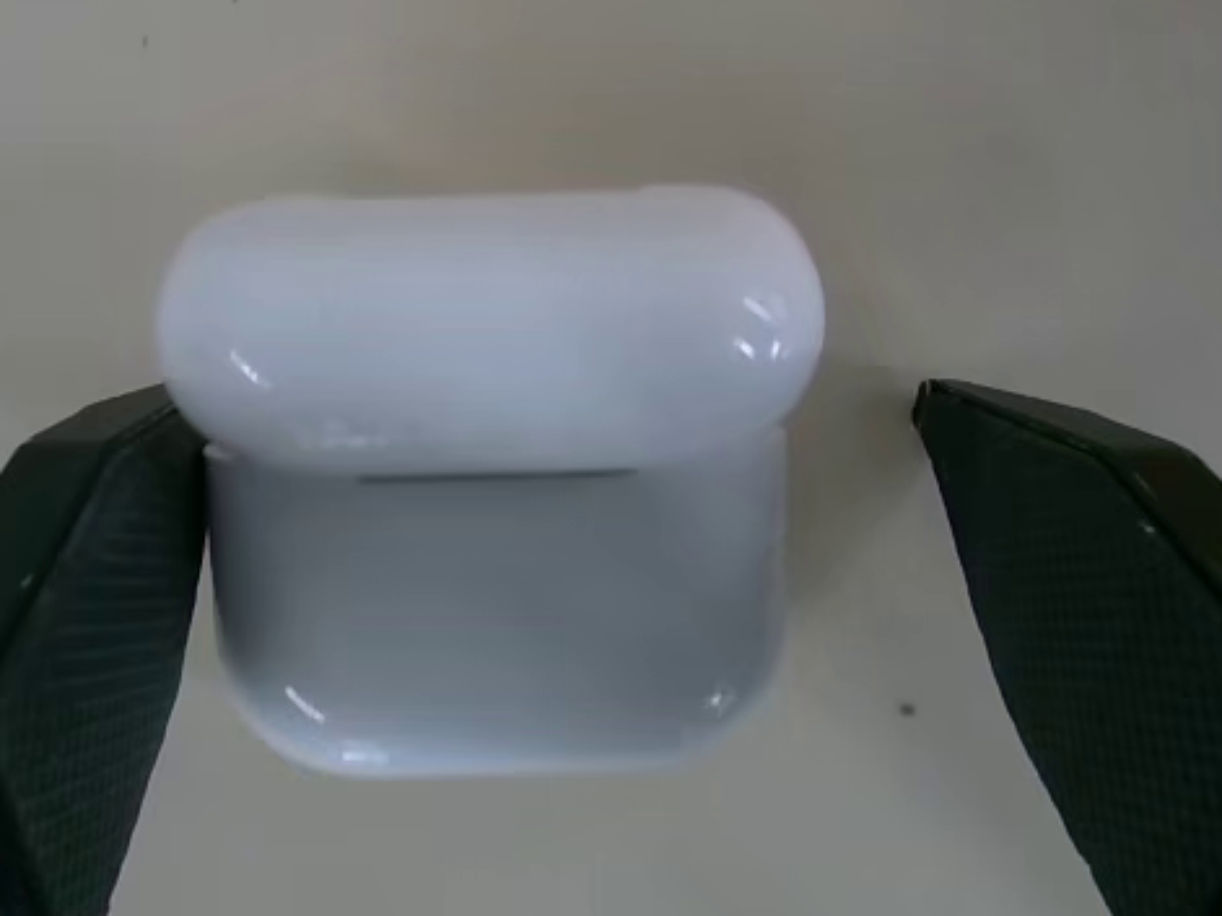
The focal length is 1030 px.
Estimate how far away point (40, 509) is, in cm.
6.6
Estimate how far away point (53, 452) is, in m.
0.071
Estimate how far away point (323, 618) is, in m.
0.082
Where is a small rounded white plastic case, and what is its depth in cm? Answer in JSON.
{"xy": [489, 416], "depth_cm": 7.5}
